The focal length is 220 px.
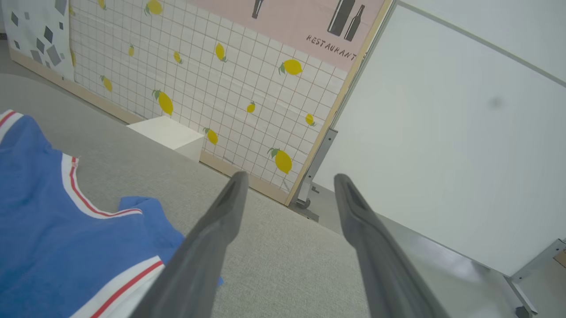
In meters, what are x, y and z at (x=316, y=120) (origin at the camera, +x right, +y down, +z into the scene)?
(0.126, -0.139, 0.818)

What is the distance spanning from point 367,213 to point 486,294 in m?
1.472

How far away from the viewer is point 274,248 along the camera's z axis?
32.5 centimetres

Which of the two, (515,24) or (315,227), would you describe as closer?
(315,227)

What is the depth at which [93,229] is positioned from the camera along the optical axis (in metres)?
0.199

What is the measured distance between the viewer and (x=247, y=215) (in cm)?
36.6

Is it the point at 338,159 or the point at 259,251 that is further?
the point at 338,159

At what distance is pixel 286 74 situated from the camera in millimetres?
788

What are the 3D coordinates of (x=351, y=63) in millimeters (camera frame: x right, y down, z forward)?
(227, -311, 720)

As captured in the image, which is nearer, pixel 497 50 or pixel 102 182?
pixel 102 182

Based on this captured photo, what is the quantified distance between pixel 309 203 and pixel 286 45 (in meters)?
0.659

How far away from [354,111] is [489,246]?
2.967 feet

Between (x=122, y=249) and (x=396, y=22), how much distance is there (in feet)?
3.295

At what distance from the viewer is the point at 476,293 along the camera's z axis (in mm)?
994

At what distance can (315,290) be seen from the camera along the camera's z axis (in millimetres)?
291

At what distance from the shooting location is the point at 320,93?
0.781m

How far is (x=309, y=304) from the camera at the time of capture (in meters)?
0.272
